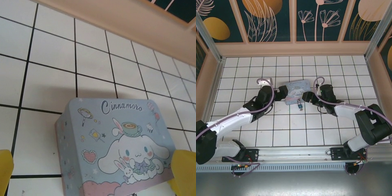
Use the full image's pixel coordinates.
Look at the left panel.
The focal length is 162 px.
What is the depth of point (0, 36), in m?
0.306
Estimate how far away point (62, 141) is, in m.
0.232
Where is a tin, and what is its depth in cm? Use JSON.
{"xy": [119, 139], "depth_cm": 21.9}
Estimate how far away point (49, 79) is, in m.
0.309
